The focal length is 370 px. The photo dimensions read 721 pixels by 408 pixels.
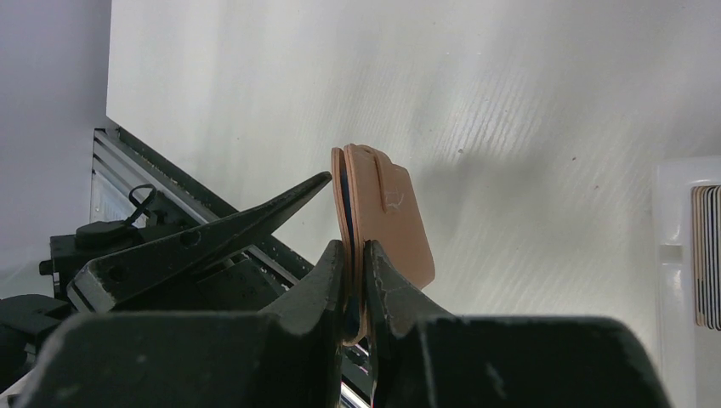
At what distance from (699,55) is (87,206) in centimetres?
81.5

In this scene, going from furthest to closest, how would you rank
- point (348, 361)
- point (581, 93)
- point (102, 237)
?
point (102, 237) → point (348, 361) → point (581, 93)

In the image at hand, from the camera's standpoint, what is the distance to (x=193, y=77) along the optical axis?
0.426 m

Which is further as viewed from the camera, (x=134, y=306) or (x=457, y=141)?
(x=457, y=141)

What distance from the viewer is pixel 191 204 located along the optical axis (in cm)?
45.8

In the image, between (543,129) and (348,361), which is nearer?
(543,129)

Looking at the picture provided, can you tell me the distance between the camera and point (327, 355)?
0.255 ft

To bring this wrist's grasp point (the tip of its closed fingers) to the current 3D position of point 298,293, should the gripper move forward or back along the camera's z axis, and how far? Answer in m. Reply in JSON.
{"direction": "back", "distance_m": 0.059}

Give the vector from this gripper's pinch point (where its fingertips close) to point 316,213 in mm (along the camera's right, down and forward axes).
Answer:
(-37, -9, 192)

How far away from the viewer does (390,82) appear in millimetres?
280

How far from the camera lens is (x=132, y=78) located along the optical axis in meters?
0.511

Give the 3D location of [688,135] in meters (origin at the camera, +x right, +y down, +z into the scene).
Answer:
(0.168, -0.036, 0.185)

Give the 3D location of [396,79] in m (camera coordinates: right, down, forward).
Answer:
(0.029, -0.095, 0.277)

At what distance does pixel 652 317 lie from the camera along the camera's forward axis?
20.3 cm

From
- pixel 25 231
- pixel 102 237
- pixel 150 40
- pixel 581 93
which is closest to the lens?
pixel 581 93

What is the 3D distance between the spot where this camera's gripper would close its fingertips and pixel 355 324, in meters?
0.034

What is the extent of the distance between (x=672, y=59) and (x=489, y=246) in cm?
14.1

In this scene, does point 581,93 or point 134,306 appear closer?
point 134,306

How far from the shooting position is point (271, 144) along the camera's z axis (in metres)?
0.364

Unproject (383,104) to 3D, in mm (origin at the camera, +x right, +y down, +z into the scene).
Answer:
(19, -78, 286)

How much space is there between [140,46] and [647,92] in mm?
553

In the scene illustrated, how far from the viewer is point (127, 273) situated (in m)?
0.152

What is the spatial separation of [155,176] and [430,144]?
0.414 metres

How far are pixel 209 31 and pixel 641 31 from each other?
0.387 meters

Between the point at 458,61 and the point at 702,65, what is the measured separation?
4.94 inches

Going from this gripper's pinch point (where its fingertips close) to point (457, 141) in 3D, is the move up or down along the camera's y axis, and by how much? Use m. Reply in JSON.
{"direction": "up", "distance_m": 0.061}

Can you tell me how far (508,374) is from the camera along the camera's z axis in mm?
31
